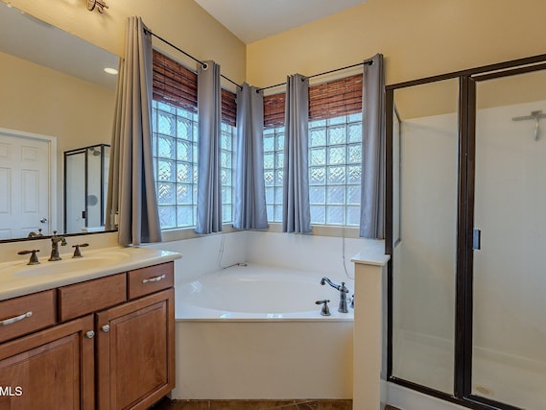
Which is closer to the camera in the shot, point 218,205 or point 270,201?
point 218,205

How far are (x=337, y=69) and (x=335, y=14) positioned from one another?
0.49m

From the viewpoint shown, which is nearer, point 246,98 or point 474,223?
point 474,223

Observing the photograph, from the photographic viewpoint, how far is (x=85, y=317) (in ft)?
3.83

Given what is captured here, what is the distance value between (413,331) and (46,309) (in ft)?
6.78

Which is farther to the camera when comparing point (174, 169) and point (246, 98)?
point (246, 98)

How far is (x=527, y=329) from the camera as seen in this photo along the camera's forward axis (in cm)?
197

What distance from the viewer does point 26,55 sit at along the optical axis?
1397 mm

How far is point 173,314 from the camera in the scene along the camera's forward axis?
62.6 inches

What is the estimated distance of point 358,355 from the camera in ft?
5.14

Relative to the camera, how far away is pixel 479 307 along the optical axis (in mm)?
1932

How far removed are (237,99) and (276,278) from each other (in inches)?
69.9

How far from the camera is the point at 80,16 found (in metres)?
1.59

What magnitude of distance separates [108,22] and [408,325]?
275 centimetres

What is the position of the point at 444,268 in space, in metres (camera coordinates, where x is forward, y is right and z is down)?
(2.01, 1.18, 0.44)

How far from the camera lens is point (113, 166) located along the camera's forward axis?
1.75 metres

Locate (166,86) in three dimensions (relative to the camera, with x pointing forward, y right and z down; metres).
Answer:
(2.11, -0.81, -0.90)

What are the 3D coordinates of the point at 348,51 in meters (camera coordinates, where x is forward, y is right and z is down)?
(2.45, 0.64, -1.32)

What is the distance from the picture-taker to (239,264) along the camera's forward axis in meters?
2.84

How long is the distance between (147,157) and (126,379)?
1247 mm

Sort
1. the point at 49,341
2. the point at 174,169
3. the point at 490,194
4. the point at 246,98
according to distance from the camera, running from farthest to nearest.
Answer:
the point at 246,98 → the point at 174,169 → the point at 490,194 → the point at 49,341

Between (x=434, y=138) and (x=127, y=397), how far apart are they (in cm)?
245

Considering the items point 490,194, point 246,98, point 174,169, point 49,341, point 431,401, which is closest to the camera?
point 49,341
